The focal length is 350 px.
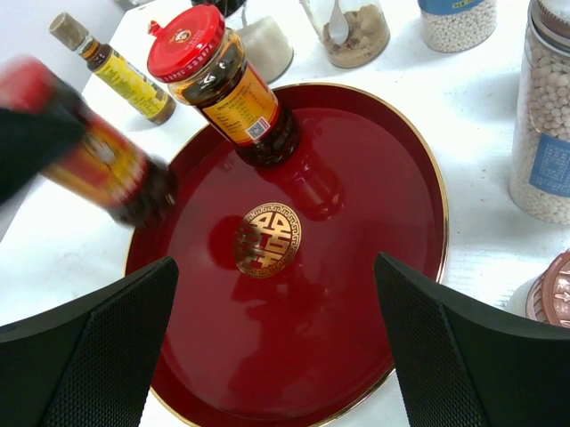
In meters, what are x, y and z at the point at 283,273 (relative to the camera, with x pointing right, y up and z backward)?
(-0.002, -0.047, -0.289)

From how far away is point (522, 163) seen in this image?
0.187 m

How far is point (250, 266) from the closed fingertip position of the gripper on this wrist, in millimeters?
162

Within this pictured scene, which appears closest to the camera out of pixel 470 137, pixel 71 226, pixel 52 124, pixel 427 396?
pixel 427 396

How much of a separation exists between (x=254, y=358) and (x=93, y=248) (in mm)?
279

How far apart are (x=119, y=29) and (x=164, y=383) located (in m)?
0.673

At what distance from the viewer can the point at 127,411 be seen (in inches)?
4.05

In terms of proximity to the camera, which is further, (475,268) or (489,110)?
(489,110)

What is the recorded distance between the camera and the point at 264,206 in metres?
0.326

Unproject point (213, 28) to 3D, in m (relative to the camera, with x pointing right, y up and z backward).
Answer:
(-0.049, 0.126, -0.231)

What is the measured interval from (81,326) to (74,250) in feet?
1.436

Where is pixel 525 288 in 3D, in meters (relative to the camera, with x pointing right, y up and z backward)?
(0.113, -0.034, -0.164)

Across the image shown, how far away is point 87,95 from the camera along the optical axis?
624 mm

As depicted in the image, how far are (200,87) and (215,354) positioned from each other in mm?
210

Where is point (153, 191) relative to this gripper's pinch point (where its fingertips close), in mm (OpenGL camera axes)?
(-85, 36, -87)

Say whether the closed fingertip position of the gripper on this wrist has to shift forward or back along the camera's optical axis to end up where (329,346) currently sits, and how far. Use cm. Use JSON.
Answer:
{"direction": "forward", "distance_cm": 9.9}

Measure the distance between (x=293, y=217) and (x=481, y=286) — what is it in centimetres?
15.2

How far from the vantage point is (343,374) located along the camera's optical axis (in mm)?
236

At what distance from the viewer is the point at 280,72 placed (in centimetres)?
38.9

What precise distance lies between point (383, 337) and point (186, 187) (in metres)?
0.257

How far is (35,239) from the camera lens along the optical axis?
0.513 metres

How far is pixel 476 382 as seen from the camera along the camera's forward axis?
69 millimetres

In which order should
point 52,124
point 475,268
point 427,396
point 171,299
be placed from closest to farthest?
point 427,396, point 171,299, point 52,124, point 475,268

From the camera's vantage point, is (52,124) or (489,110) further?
(489,110)

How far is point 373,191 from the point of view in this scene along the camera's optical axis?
0.279 metres

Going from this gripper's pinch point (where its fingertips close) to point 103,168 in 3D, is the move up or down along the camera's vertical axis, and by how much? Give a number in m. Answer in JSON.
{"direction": "up", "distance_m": 0.049}

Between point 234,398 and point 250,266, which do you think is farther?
point 250,266
